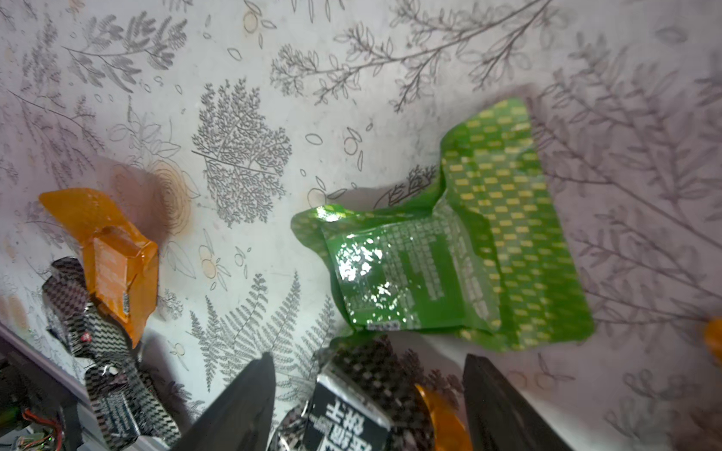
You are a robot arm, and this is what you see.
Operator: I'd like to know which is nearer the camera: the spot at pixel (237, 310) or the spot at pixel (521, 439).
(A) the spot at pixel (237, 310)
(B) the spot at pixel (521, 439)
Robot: B
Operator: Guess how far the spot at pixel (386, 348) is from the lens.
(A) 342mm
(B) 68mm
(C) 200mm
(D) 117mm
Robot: D
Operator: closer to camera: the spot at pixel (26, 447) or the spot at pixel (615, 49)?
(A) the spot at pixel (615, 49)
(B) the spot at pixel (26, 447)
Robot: A
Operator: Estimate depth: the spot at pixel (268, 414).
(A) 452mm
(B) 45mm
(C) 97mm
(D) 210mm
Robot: C
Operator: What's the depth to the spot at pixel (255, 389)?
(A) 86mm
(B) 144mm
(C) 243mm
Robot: A
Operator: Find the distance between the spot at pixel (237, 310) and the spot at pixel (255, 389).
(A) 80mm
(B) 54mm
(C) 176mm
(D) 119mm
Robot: A
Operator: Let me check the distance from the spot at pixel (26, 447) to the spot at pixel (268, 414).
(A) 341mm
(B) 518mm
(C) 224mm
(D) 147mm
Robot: A
